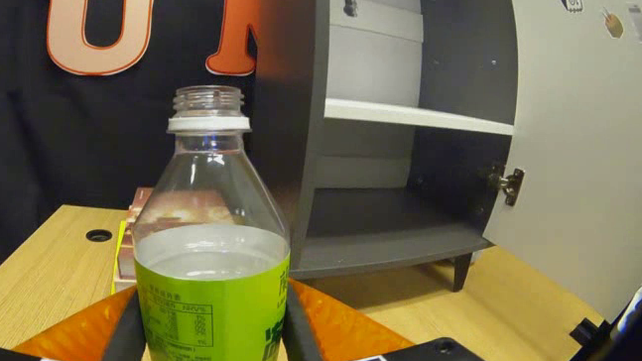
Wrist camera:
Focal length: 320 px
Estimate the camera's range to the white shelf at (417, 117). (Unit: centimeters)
35.2

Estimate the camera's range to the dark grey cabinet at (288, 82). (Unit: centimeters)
36.5

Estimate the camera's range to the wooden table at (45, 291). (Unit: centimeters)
32.4

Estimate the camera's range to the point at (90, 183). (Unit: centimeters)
64.2

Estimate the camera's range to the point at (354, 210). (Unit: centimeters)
56.2

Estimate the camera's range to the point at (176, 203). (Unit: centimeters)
10.2

